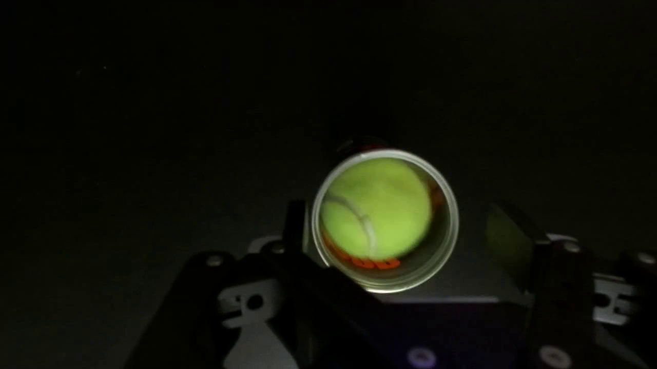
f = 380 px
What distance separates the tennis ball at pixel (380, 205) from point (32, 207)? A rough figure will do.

43 cm

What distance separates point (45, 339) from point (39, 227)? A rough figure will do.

14 cm

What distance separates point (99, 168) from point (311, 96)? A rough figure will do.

25 cm

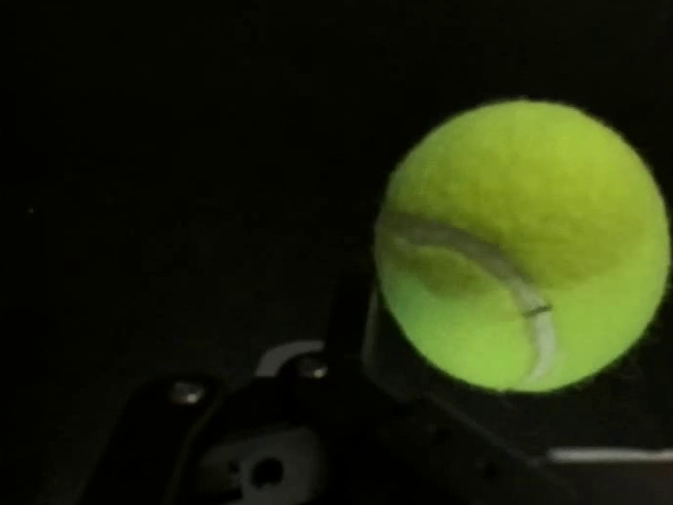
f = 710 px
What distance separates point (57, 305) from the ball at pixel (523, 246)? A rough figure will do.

14 cm

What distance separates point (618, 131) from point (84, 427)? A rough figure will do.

17 cm

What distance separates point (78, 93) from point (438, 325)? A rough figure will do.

13 cm

